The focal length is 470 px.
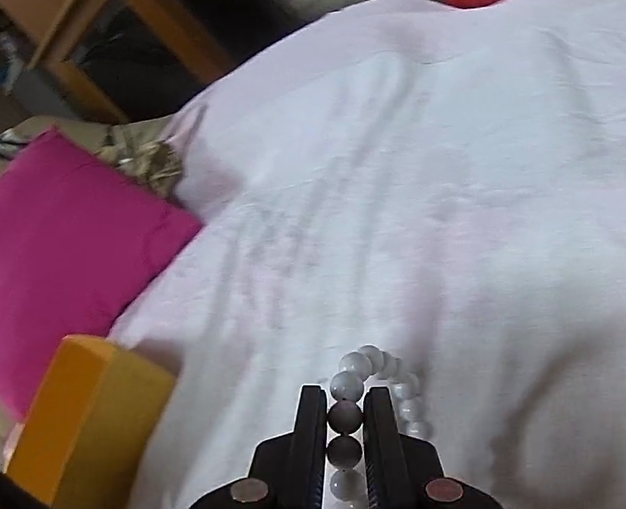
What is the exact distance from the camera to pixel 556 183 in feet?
0.75

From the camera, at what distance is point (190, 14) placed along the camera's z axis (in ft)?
2.88

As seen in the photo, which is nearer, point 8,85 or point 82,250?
point 82,250

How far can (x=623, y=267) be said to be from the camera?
0.17 m

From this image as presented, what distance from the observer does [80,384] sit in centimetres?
45.8

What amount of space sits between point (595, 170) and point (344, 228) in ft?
0.61

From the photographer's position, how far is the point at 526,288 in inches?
7.97

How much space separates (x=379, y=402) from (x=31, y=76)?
4769 mm

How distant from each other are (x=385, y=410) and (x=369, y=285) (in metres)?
0.18

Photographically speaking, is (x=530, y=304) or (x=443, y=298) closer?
(x=530, y=304)

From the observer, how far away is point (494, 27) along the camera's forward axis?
433mm

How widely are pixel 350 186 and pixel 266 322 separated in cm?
13.2

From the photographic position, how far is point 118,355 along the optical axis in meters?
0.31

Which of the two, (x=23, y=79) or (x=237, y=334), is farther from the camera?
(x=23, y=79)

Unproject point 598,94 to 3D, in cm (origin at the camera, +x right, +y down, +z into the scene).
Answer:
(18.5, -10.8, 25.4)

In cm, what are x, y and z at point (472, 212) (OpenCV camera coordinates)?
(9.1, -2.5, 25.9)

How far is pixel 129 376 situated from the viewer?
1.026 ft

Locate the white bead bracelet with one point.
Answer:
[369,373]
